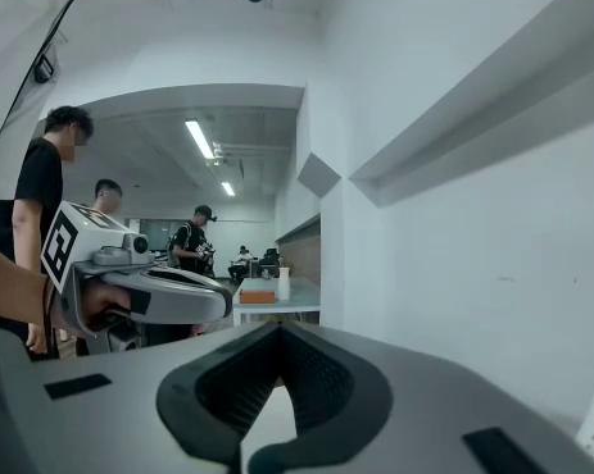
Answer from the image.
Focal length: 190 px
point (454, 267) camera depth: 49.9 centimetres
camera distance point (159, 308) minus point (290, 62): -87.2 centimetres
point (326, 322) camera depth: 106.2 centimetres
